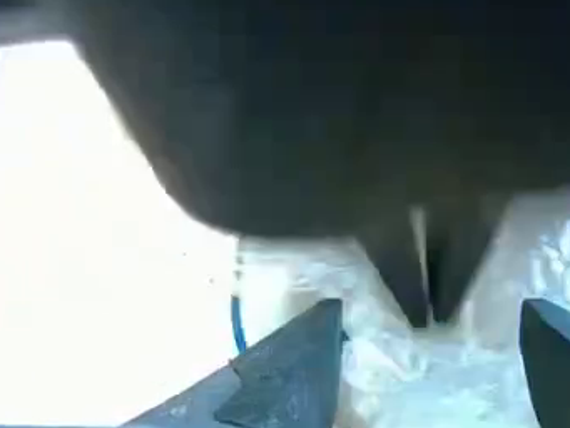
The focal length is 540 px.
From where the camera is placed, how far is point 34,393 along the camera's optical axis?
0.233 meters

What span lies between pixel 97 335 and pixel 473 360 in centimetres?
16.7

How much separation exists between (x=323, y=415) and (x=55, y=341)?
7.94 inches

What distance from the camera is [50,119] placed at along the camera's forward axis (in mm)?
324

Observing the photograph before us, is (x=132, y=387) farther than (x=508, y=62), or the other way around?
(x=132, y=387)

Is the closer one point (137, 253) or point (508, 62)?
point (508, 62)

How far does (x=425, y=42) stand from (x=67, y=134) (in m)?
0.303

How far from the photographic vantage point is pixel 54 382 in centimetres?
23.4

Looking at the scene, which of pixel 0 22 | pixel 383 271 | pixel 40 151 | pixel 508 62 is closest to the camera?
pixel 508 62

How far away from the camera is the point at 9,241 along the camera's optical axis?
0.280 metres

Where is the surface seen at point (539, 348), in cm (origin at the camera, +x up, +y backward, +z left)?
(-2.4, -8.8, -4.4)

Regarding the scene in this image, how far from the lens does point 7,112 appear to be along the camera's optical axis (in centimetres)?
33.3

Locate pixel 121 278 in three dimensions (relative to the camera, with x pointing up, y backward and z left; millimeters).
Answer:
(-29, -255, 71)

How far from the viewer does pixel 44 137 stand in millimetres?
316

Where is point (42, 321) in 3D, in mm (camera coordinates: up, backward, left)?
(-46, -251, 102)

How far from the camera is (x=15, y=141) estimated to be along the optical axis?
12.54 inches

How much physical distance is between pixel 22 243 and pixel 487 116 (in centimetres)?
27.3

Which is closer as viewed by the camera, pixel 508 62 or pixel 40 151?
pixel 508 62

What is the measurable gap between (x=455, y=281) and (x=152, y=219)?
173 millimetres

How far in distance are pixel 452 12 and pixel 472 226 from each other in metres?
0.091

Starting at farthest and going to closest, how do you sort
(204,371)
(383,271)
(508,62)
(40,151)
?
1. (40,151)
2. (204,371)
3. (383,271)
4. (508,62)

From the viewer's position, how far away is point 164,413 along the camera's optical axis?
2.54 inches

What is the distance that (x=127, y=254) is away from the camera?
26.1 cm
